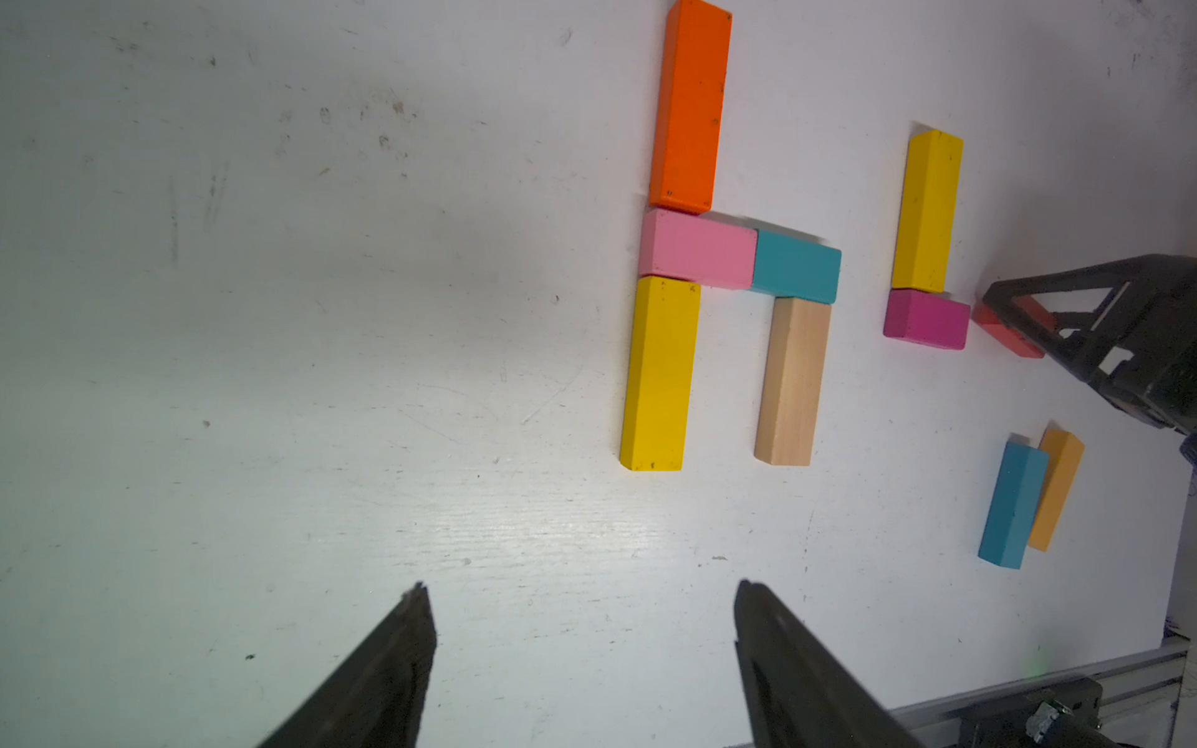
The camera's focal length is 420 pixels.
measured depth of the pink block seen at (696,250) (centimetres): 20.3
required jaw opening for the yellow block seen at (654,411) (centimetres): 3.2
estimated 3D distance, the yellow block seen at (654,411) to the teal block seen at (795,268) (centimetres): 10.7
